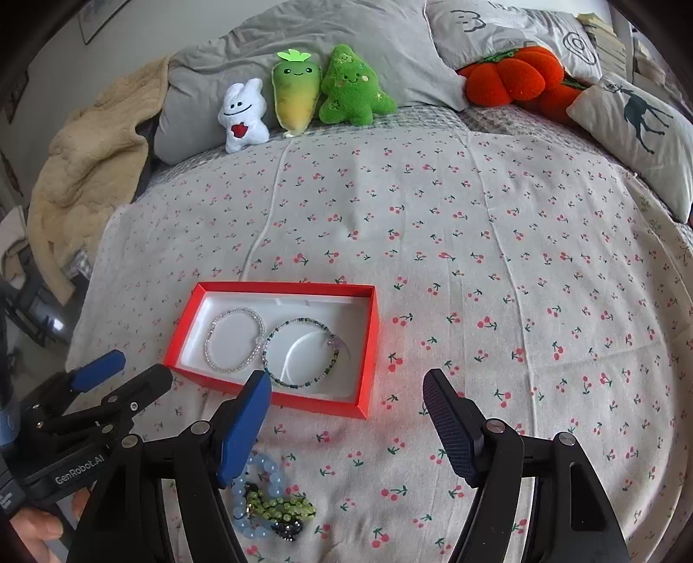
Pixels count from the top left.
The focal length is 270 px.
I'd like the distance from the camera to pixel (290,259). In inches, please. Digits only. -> 11
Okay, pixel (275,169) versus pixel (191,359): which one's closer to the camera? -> pixel (191,359)
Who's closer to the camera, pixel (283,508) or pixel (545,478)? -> pixel (545,478)
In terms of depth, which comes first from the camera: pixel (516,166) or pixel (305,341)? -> pixel (305,341)
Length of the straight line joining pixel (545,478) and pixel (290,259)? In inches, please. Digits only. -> 11
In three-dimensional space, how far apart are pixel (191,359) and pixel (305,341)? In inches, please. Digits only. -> 4
